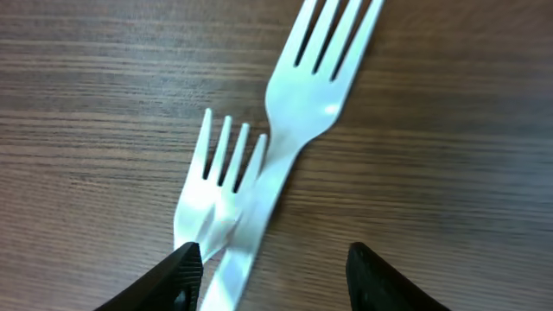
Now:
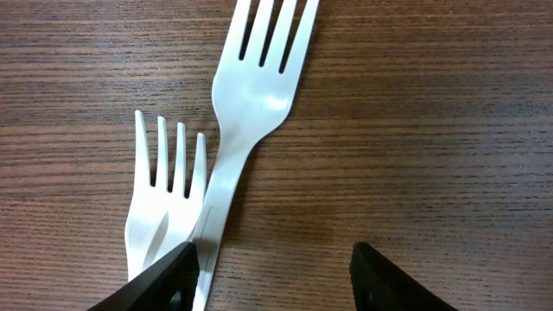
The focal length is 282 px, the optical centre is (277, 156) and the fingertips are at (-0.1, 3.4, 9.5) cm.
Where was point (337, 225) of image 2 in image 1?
[370, 228]
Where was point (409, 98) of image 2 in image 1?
[451, 113]
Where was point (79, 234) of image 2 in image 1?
[128, 215]
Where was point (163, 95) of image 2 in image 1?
[219, 93]
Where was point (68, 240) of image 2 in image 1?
[118, 220]
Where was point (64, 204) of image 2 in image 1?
[118, 186]
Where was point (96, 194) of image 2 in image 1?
[147, 180]
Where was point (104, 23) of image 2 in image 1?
[173, 25]
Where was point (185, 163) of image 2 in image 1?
[240, 160]
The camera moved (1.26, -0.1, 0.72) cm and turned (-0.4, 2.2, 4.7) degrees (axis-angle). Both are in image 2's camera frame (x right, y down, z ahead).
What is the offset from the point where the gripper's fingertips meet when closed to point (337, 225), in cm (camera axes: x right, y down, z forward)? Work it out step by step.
Match in image 1: (370, 228)
Lens distortion: small
Corrected for the turn = (370, 228) rotated by (0.4, -2.2, -4.7) degrees = (363, 218)
Disparity in x = 363 - 337 = 26 px
Pixels from centre = 363 - 277 = 86 px
Depth = (focal length × move right - pixels from centre × move ahead) / disparity = (282 × 1.26 - 86 × 0.72) / 26 = (355.32 - 61.92) / 26 = 293.4 / 26 = 11.3 cm
Right of the camera = (x - centre x) × depth / focal length = (337 - 277) × 11.3 / 282 = 2.4 cm
Down from the camera = (y - centre y) × depth / focal length = (225 - 156) × 11.3 / 282 = 2.8 cm
From the fingertips = (right, down, depth) - fingertips = (2.4, 2.8, 11.3) - (-0.1, 3.4, 9.5) = (2.5, -0.6, 1.8) cm
If I closed now, would that point be between the fingertips? no
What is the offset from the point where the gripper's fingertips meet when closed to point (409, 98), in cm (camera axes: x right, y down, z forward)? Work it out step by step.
Match in image 1: (451, 113)
Lens distortion: small
Corrected for the turn = (451, 113) rotated by (0.4, -2.2, -4.7) degrees = (433, 99)
Disparity in x = 433 - 409 = 24 px
Pixels from centre = 433 - 277 = 156 px
Depth = (focal length × move right - pixels from centre × move ahead) / disparity = (282 × 1.26 - 156 × 0.72) / 24 = (355.32 - 112.32) / 24 = 243 / 24 = 10.1 cm
Right of the camera = (x - centre x) × depth / focal length = (409 - 277) × 10.1 / 282 = 4.7 cm
Down from the camera = (y - centre y) × depth / focal length = (98 - 156) × 10.1 / 282 = -2.1 cm
From the fingertips = (right, down, depth) - fingertips = (4.7, -2.1, 10.1) - (-0.1, 3.4, 9.5) = (4.8, -5.5, 0.6) cm
If I closed now, would that point be between the fingertips? no
